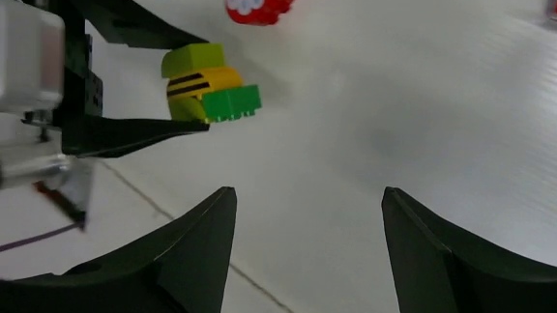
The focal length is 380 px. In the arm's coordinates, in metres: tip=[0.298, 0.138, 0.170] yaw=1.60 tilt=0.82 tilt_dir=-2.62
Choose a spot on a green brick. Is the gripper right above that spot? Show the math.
Green brick: pixel (186, 59)
Where the gripper would land: (413, 134)
Offset right in the image ≈ -0.155 m
Offset up in the image ≈ 0.061 m
Image right, in the arm's axes = (cos(yaw), sin(yaw)) = (cos(1.60), sin(1.60)) = (-0.029, 1.000)
Image up, in the arm's axes = (-sin(yaw), cos(yaw)) = (-1.000, -0.029)
Move = offset right · image right + offset up · image up = -0.155 · (-0.029, 1.000) + 0.061 · (-1.000, -0.029) = (-0.057, -0.157) m
New position = tip + move = (0.298, 0.138) + (-0.057, -0.157) = (0.241, -0.019) m
Length of the move = √((-0.057)² + (-0.157)²) = 0.167 m
Lined up (within 0.02 m)? 0.167 ≥ 0.02, so no
